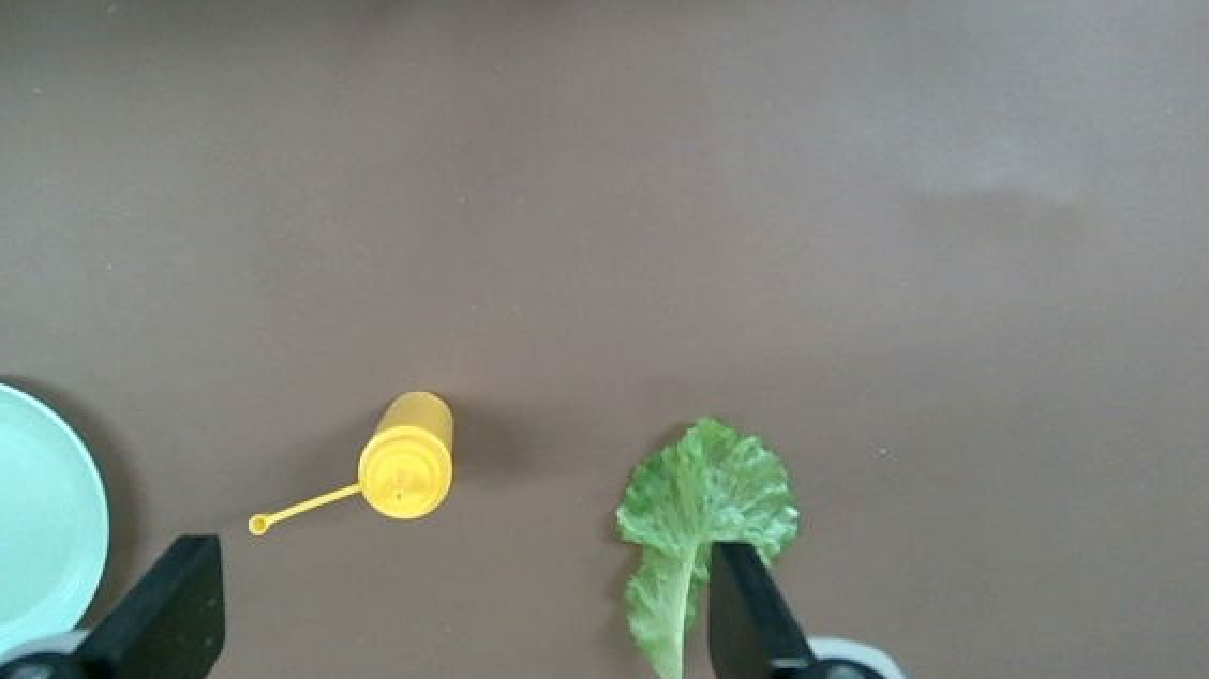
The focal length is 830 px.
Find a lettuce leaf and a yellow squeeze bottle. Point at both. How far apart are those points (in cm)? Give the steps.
Lettuce leaf: pixel (717, 485), depth ≈ 56.2 cm
Yellow squeeze bottle: pixel (406, 457), depth ≈ 41.6 cm
Offset across the image ≈ 19.7 cm
Depth offset = 56.2 − 41.6 = 14.6 cm
Total distance = √(offset across the image² + depth offset²) = √(19.7² + 14.6²) = 24.5 cm
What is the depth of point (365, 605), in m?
0.560
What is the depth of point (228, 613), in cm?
55.4
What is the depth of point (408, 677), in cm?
56.0
